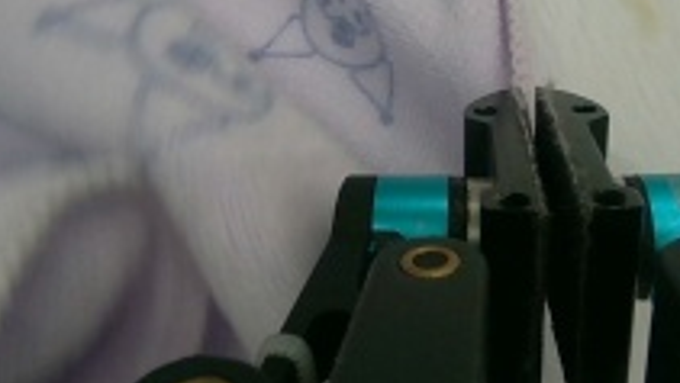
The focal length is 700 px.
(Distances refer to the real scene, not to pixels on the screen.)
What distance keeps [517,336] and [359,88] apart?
1.82 inches

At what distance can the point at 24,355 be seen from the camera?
0.318 feet

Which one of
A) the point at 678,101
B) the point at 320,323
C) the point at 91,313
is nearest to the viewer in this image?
the point at 320,323

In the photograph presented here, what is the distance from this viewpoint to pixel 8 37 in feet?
0.365

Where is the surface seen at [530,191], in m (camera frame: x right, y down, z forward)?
(0.022, 0.000, 0.078)

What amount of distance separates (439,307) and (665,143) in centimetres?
7.5

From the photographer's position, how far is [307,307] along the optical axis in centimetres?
7.3

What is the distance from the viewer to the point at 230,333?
0.316ft

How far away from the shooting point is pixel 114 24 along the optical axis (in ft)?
0.363

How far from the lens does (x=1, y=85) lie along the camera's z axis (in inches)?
4.29

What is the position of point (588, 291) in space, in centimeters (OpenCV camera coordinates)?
(2.7, 1.1, 7.5)

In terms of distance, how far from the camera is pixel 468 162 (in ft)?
0.307

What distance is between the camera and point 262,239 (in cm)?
9.7

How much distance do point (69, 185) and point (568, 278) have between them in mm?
67

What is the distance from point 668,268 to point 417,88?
0.050 metres

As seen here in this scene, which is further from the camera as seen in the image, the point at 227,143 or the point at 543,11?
the point at 543,11

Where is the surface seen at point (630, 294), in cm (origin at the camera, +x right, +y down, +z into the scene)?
(3.2, 1.2, 7.5)

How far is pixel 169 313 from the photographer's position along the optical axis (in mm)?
99

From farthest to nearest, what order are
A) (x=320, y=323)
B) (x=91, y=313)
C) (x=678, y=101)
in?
1. (x=678, y=101)
2. (x=91, y=313)
3. (x=320, y=323)

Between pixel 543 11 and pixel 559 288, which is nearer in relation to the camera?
pixel 559 288
